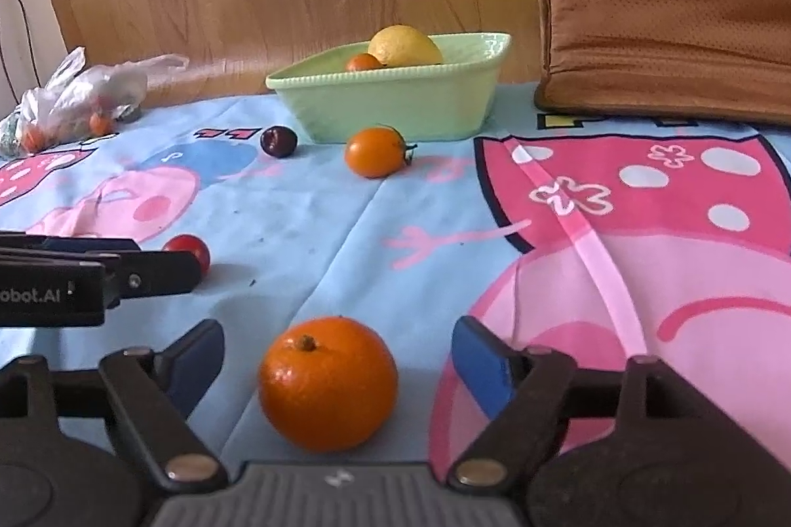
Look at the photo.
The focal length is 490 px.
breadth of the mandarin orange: 4.0 centimeters
